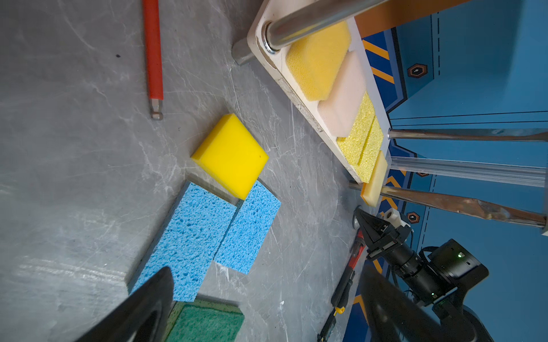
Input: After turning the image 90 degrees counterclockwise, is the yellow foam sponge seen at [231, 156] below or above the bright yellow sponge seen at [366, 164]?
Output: below
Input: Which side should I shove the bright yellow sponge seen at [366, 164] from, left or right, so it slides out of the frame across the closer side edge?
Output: left
